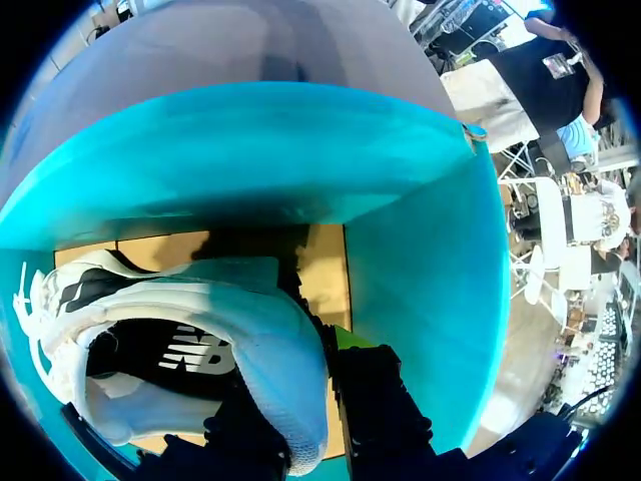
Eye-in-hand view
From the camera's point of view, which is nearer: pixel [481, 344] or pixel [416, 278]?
pixel [481, 344]

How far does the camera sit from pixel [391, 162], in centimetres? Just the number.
6.4

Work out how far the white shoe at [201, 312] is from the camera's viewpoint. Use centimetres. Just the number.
7.0

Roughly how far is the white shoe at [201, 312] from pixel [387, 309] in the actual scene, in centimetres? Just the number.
10.3

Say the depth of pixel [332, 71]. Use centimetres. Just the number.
19.5

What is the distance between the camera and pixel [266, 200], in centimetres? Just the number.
9.5

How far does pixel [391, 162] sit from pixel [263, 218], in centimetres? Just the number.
8.9

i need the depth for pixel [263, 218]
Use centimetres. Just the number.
13.0

